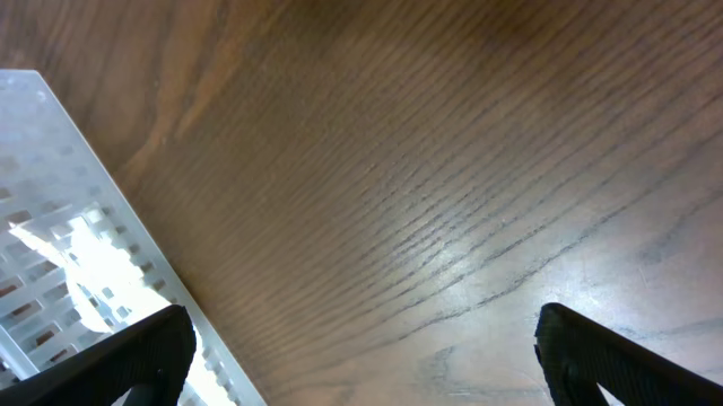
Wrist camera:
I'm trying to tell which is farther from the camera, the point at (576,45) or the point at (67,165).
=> point at (67,165)
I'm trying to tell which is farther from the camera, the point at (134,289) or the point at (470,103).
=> point at (134,289)
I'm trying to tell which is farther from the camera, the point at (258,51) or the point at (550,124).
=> point at (258,51)
